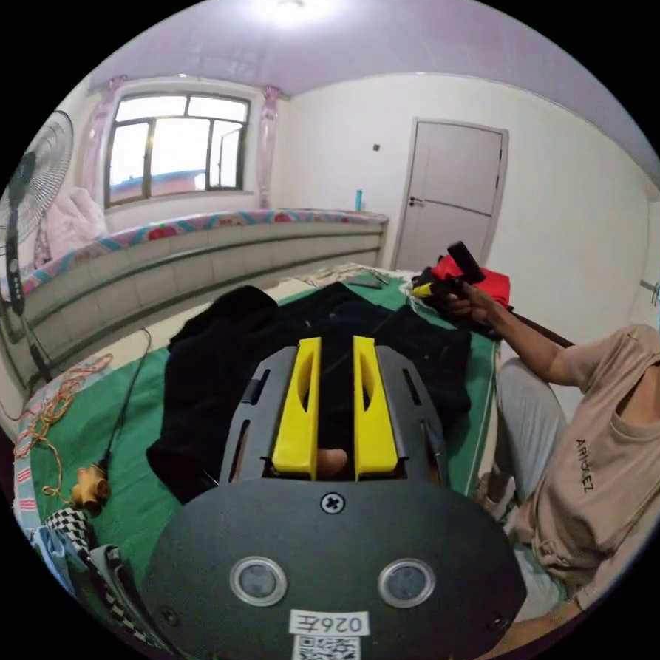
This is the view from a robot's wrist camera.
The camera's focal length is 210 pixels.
Out of pixel <343, 227> and pixel <335, 160>, which is closer in? Format: JSON
=> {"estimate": "pixel <343, 227>"}
Determine the distance from pixel <343, 227> to pixel <383, 234>. In metres, please. Format: JSON
=> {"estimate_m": 1.05}
For pixel <419, 245> and pixel <264, 267>, how much farther from the camera is the first? In metres, please. Format: JSON
=> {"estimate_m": 1.11}
What is the true 3D distance from pixel <419, 245> to pixel <365, 233>? In metres, please. Format: JSON
=> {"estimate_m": 0.82}
depth of pixel <365, 233>
In metres, please. Format: JSON
=> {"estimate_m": 2.66}
Distance, pixel <335, 160> to pixel <260, 179>? In metres, please. Format: JSON
=> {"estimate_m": 1.45}
Compute the depth of pixel <383, 234> in camera coordinates. In metres, please. Format: JSON
=> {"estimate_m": 2.98}
distance from camera to pixel <260, 179>? In metres, please. Format: JSON
=> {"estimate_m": 3.27}
